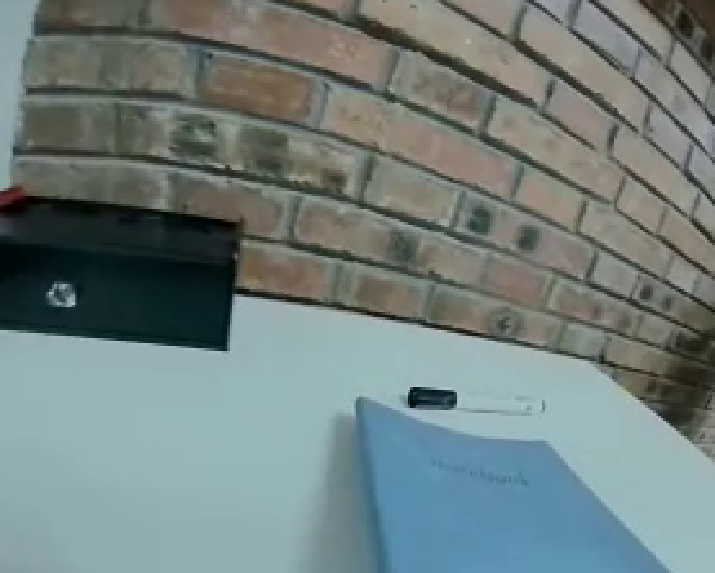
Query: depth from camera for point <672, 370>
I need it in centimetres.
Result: Approximately 67 centimetres
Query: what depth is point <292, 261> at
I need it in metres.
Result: Approximately 0.44 metres
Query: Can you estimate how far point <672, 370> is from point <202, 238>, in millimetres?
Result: Approximately 899 millimetres
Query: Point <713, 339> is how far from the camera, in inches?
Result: Approximately 27 inches
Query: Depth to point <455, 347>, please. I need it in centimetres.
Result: Approximately 45 centimetres
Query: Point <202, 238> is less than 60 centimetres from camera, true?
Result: Yes
